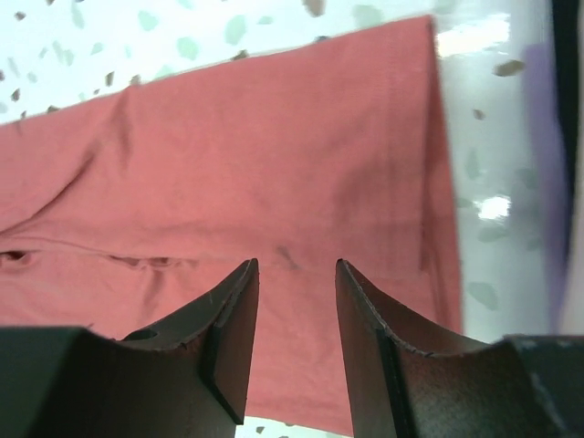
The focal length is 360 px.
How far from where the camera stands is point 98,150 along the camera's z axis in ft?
0.80

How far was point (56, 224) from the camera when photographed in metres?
0.29

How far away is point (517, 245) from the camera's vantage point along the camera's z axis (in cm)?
17.4

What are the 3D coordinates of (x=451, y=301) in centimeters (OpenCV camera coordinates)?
(8.2, 4.2, 19.4)

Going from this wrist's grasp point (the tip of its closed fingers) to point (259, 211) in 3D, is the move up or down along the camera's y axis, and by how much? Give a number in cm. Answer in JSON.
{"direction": "up", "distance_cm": 2.6}

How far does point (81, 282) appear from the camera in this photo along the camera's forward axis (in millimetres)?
299

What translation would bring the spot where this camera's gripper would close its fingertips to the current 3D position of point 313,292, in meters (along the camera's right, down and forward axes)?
(0.010, 0.024, 0.074)

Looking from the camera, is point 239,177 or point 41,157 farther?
point 41,157

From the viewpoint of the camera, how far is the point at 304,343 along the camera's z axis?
239 mm

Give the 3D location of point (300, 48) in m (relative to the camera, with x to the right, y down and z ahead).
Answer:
(0.001, -0.089, 0.180)

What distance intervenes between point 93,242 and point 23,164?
83mm

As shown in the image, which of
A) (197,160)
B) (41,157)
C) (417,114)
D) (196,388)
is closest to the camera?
(196,388)

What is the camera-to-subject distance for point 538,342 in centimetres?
3.3

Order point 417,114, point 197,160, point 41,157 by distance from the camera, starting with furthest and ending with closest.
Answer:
1. point 41,157
2. point 197,160
3. point 417,114

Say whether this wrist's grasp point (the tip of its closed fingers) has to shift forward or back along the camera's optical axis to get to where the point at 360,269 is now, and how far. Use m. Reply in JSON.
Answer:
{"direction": "forward", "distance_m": 0.056}

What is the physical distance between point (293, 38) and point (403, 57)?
56mm

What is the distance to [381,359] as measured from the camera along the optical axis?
0.07 metres

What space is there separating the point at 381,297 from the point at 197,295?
187mm

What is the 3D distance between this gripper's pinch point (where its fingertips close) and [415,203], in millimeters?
75

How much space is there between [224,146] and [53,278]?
0.717 feet

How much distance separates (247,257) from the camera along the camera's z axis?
232 mm

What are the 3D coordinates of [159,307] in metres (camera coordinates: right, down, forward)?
(-0.108, 0.064, 0.276)

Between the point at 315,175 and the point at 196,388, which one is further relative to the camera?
the point at 315,175

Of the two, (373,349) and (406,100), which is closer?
(373,349)

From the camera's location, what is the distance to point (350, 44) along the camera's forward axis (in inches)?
6.74

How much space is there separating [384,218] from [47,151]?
247 millimetres

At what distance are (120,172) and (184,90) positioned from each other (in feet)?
0.26
